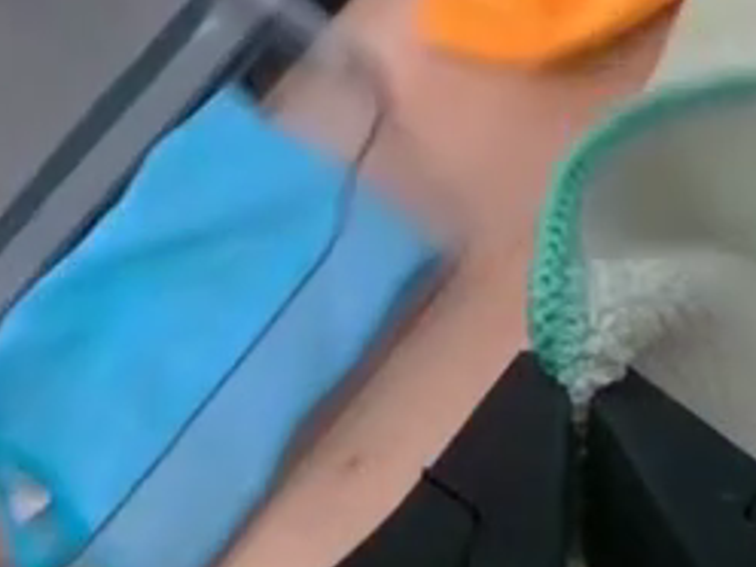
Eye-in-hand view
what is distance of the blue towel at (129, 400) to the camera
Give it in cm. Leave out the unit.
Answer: 42.0
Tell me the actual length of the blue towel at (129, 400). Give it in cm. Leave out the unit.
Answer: 21.2
